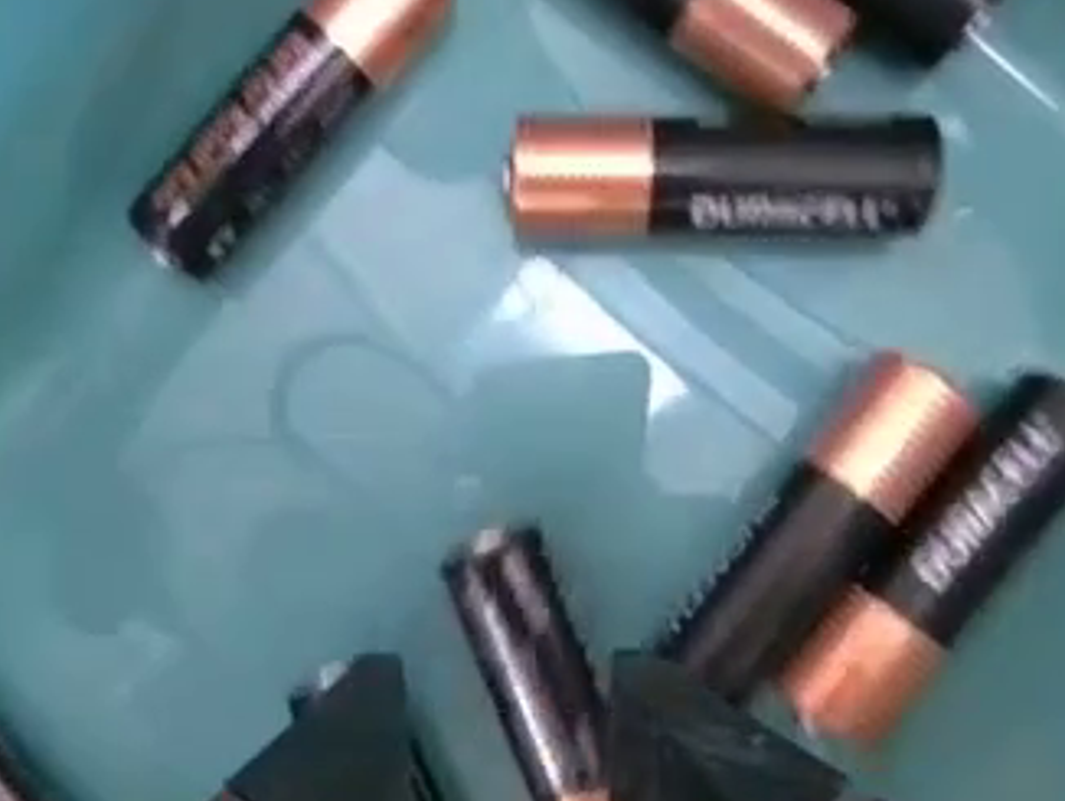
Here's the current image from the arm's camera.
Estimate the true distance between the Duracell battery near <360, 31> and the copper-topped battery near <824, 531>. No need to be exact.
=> 8 centimetres.
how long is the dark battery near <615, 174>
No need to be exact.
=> 5 centimetres.
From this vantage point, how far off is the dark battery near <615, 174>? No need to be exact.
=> 12 centimetres.
